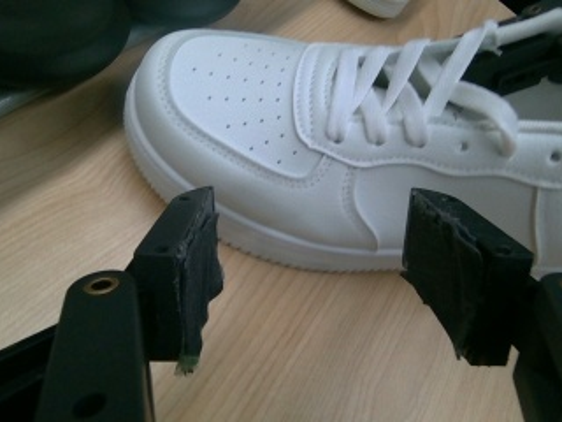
Prompt: Report the depth value at the spot at (199, 396). In meters, please. Tell me briefly.
Response: Its depth is about 0.159m.

Prompt: What is the depth value of the spot at (489, 343)? In meters, please. Tell me briefly.
Response: 0.074m from the camera.

Prompt: Quick one: depth of the spot at (225, 334)? In meters, please. Tell me briefly.
Response: 0.174m from the camera.

Prompt: Tell which is farther away: the spot at (14, 350) or the spot at (397, 356). Tell me briefly.
Response: The spot at (397, 356), I'd say.

Prompt: The spot at (378, 287) — depth? In meters, please. Tell me briefly.
Response: About 0.214m.

Prompt: How far off is the spot at (397, 356) from the spot at (14, 350)? In meters, please. Tell me briefly.
Response: Somewhere around 0.180m.

Prompt: how far away is the spot at (85, 298) from the camera in this shot
In meters, please. Tell me briefly.
Response: It's 0.066m away.

Prompt: Measure the straight-line distance from the spot at (225, 334) to the spot at (199, 396). In meters, please. Tell me briefly.
Response: Roughly 0.028m.

